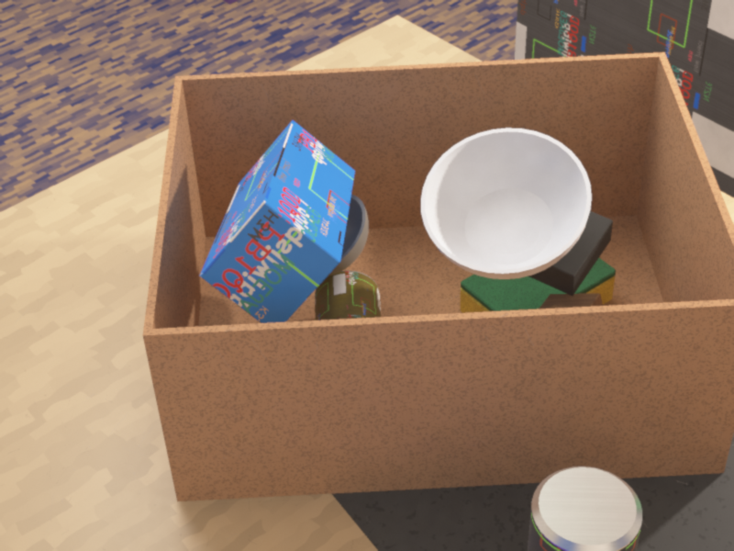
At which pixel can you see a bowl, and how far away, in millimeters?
(506, 203), 956 millimeters

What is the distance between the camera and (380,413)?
87.3 centimetres

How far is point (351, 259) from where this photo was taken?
1002mm

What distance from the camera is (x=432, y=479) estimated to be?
923mm

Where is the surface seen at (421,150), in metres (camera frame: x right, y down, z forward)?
(0.047, -0.107, 1.090)

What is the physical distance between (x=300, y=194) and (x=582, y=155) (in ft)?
1.042

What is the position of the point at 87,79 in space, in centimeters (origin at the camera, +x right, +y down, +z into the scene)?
(-64.9, -45.5, 295.6)

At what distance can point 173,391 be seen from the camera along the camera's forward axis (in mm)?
850

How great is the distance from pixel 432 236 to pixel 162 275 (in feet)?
0.629

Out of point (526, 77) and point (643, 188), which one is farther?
point (643, 188)

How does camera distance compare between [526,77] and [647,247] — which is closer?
[526,77]

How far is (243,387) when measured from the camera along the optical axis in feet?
2.790

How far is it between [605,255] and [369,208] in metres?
0.211

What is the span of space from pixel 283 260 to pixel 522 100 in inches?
12.43

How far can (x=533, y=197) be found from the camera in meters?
0.954

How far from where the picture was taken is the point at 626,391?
2.850 ft

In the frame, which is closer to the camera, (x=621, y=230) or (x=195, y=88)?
(x=195, y=88)

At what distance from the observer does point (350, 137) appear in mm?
1078
